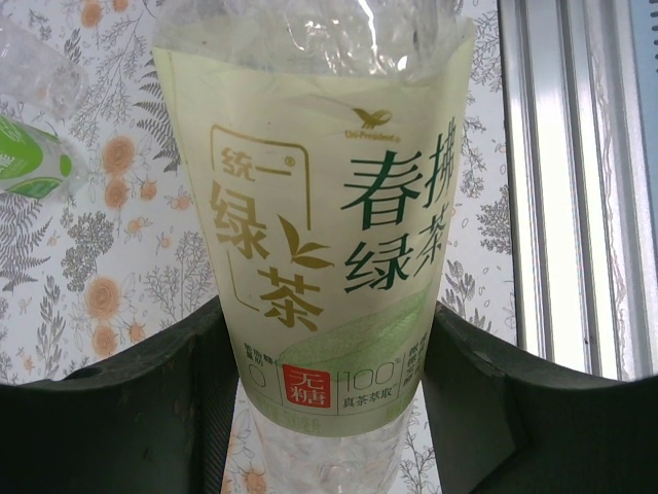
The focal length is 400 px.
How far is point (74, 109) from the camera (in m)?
0.438
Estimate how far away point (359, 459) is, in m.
0.128
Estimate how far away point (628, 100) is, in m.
0.297
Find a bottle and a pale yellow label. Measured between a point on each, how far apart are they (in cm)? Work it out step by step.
Bottle: at (42, 165), depth ≈ 37.2 cm
Pale yellow label: at (323, 177), depth ≈ 6.6 cm
Offset in the image plane ≈ 27.1 cm
Depth offset = 37.2 − 6.6 = 30.6 cm
Straight-line distance = √(offset in the image plane² + depth offset²) = √(27.1² + 30.6²) = 40.9 cm
